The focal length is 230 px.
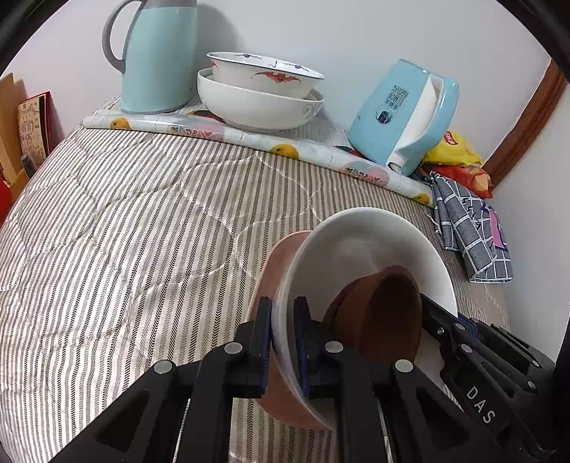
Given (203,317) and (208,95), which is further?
(208,95)

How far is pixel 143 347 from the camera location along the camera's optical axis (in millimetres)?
130

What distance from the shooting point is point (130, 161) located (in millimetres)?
226

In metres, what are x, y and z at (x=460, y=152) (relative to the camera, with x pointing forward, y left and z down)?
(0.367, -0.381, -0.180)

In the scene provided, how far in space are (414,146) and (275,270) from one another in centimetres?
27.8

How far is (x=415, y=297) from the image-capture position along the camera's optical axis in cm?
11.9

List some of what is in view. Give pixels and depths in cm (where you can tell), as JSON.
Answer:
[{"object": "pink plate", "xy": [278, 269]}, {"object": "dark brown bowl", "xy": [382, 314], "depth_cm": 11.6}]

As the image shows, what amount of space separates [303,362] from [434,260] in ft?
0.371

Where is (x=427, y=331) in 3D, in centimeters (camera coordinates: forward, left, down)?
(11.4, -9.1, 6.2)

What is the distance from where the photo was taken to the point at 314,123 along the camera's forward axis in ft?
1.343

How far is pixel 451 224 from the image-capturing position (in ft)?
0.997

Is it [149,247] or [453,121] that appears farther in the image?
[453,121]

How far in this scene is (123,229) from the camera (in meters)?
0.179

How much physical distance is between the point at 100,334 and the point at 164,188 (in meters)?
0.160

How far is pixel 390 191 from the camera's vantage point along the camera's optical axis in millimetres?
349

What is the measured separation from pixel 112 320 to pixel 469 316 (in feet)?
1.451

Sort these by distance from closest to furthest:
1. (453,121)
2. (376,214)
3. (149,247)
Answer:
(376,214)
(149,247)
(453,121)

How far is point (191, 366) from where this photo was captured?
0.068 metres
